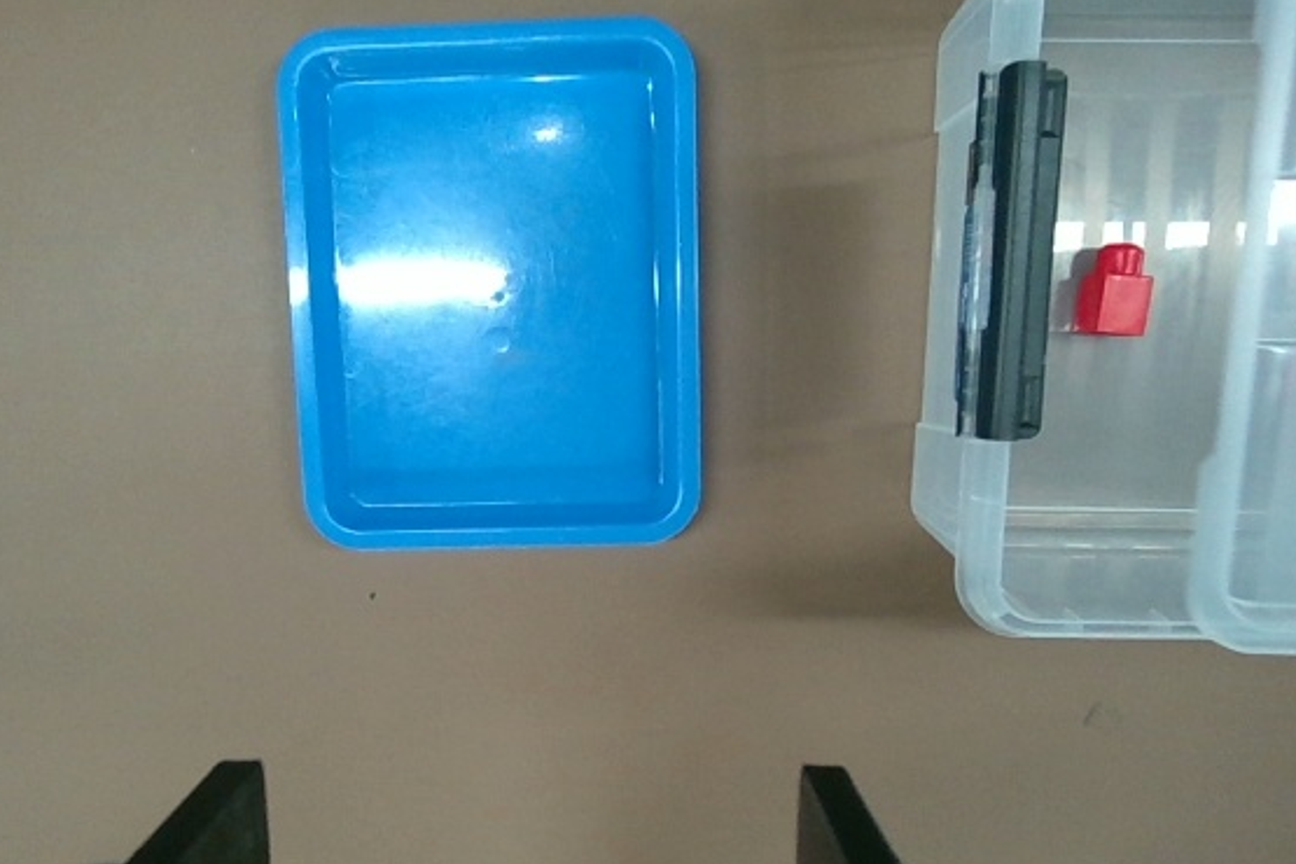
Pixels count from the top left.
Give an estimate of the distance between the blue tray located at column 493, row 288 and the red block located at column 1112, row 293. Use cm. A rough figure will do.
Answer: 40 cm
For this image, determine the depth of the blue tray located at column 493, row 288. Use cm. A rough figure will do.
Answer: 61 cm
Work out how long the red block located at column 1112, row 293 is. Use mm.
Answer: 57 mm
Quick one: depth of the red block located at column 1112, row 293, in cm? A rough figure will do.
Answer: 57 cm
